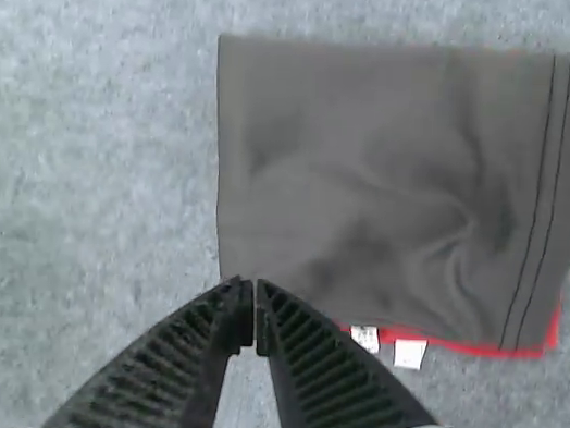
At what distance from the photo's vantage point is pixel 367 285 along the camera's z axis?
23.3 cm

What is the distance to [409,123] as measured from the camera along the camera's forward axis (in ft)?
0.76

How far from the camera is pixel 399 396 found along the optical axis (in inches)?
3.53

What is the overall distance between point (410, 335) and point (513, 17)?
18.2 centimetres

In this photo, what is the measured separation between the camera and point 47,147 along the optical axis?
271 millimetres

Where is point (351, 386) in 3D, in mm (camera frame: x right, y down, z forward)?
(13, 33, 94)

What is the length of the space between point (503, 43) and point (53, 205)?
26.2cm

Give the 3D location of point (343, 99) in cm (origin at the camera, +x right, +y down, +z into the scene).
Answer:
(2.8, -5.5, 23.9)

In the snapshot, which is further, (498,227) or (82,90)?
(82,90)

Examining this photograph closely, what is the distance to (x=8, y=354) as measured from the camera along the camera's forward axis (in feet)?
0.90

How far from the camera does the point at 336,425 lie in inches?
3.37

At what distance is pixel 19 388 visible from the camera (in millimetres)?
276

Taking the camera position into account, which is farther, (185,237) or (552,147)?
(185,237)

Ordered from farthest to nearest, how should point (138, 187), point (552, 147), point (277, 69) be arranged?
1. point (138, 187)
2. point (277, 69)
3. point (552, 147)

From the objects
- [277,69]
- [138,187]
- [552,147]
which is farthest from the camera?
[138,187]

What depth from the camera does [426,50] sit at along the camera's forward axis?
230 millimetres

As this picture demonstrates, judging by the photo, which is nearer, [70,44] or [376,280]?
[376,280]

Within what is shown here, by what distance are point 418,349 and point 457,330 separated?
29 mm

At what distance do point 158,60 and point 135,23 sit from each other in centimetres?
2.3

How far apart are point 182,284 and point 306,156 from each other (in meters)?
0.10

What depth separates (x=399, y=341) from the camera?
0.26 metres

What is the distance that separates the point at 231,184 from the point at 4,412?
0.18 metres

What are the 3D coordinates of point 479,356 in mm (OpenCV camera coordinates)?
(110, 81, 281)
